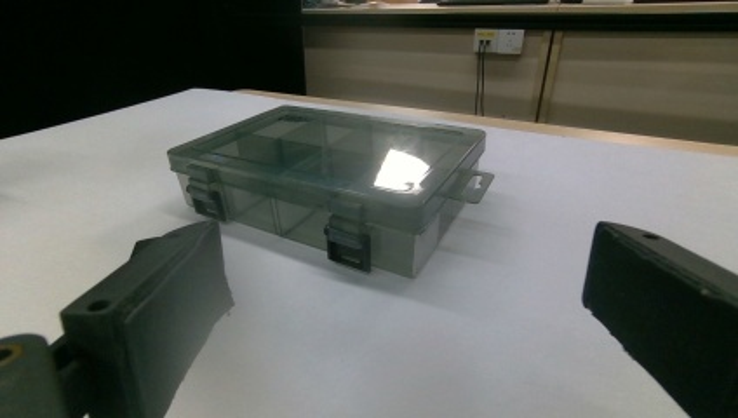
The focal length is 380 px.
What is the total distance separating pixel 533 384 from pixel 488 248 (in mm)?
93

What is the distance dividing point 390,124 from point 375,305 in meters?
0.164

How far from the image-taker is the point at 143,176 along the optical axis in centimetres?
34.3

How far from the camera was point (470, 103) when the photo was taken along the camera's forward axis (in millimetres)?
1531

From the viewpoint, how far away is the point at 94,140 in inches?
17.26

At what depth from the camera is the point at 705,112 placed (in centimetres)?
119.0

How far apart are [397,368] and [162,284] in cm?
12.0

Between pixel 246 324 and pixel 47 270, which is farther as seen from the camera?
pixel 47 270

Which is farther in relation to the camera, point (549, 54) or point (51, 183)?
point (549, 54)

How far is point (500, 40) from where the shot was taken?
1.371m

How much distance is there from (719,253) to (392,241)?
19.2cm

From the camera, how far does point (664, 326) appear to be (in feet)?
0.225

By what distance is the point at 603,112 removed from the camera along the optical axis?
1.330 metres

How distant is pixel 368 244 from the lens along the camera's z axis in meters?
0.203

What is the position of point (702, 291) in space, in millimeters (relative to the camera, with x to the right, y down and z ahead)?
(55, 14, 62)

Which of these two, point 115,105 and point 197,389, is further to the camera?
point 115,105

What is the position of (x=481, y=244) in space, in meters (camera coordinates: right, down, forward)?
(0.070, 0.023, 0.236)
